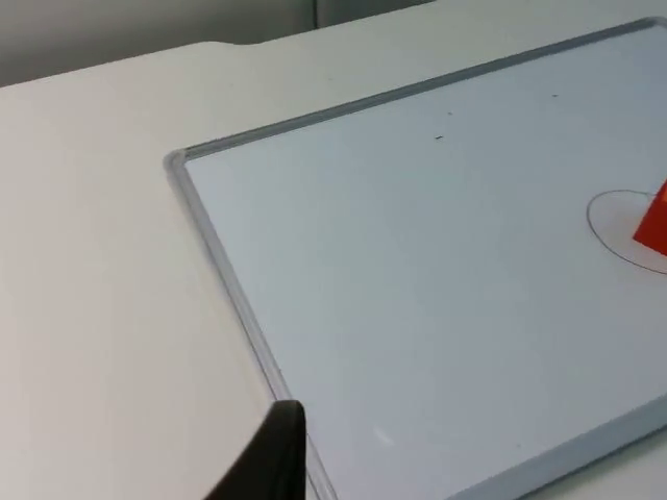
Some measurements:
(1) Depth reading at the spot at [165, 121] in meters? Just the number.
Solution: 0.632
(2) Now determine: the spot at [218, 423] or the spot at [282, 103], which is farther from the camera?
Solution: spot at [282, 103]
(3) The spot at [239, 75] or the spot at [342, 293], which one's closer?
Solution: spot at [342, 293]
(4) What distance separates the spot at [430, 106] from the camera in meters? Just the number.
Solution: 0.630
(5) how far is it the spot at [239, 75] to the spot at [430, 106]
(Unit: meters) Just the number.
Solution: 0.210
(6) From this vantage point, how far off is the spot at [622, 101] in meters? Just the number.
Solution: 0.630
